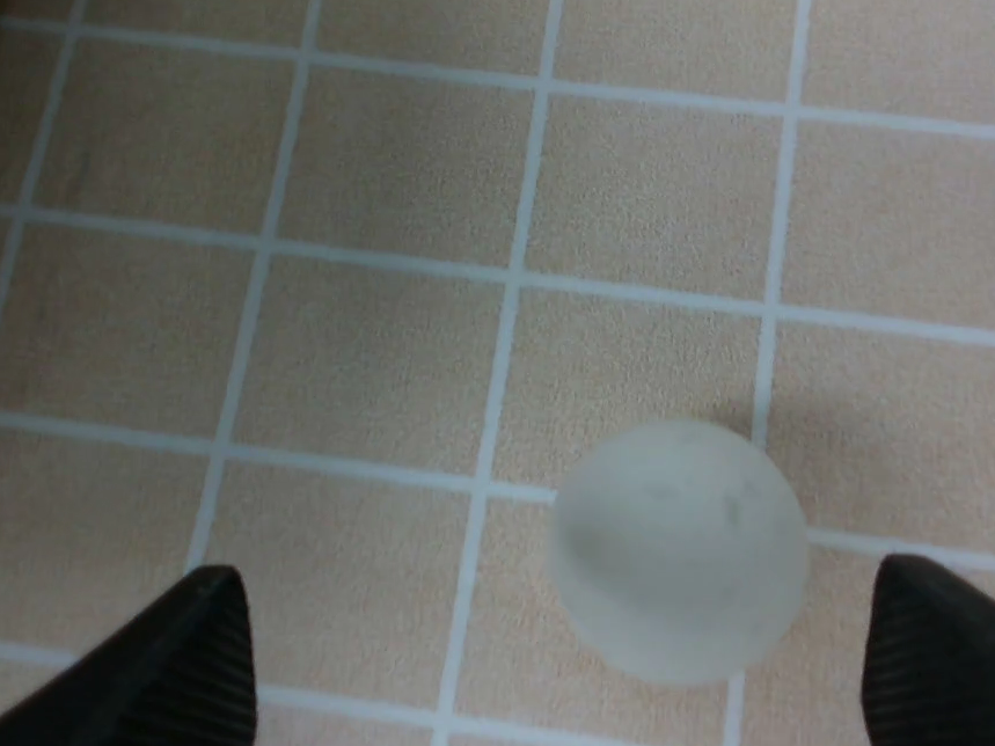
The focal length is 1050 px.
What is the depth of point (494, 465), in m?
0.189
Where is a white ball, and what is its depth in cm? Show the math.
Pixel: (680, 549)
Edges: (678, 419), (678, 685)
Size in pixels = 685 - 419 = 266 px
True size ≈ 3.9 cm
Distance from the camera = focal length * true size / size in pixels = 1050 * 3.9 / 266 = 15.4 cm
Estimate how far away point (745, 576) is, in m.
0.148
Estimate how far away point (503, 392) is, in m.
0.193
